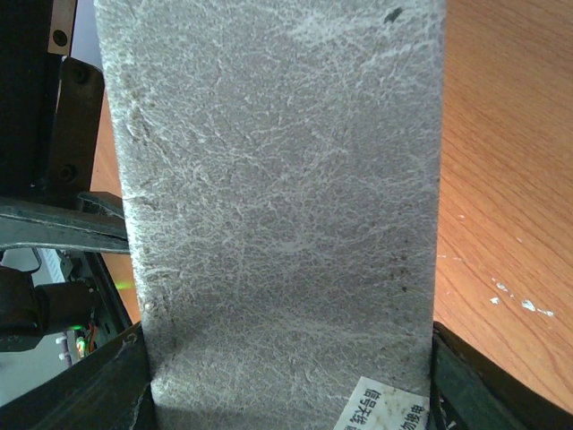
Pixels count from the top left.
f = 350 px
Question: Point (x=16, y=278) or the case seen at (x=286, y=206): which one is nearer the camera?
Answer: the case seen at (x=286, y=206)

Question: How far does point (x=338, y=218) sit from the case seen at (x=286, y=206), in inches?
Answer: around 0.4 in

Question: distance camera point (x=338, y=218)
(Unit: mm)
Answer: around 69 mm

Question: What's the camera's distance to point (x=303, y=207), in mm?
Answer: around 69 mm

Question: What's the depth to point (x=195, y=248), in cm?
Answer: around 7.2 cm

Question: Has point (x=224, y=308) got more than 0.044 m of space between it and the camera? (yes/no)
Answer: yes

